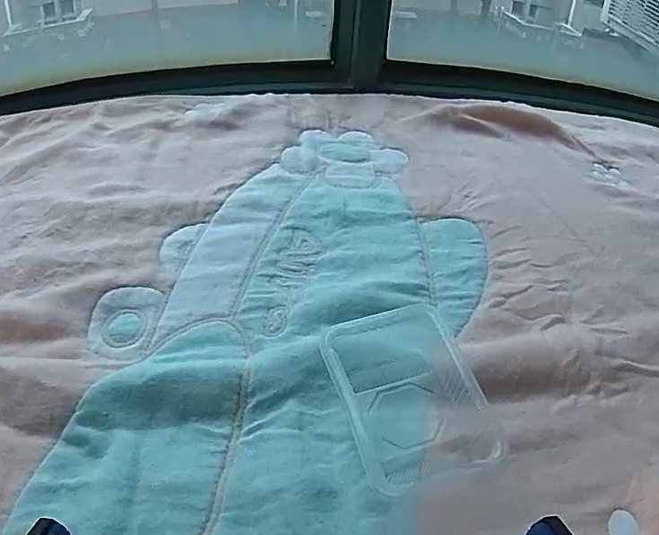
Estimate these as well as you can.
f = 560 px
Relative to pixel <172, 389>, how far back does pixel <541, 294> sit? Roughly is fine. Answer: 8 cm
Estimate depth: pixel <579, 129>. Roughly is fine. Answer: 55 cm
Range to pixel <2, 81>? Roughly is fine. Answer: 51 cm
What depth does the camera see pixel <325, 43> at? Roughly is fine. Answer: 56 cm
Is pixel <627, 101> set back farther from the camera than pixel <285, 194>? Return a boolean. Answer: true
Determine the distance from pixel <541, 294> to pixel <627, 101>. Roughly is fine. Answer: 48 cm
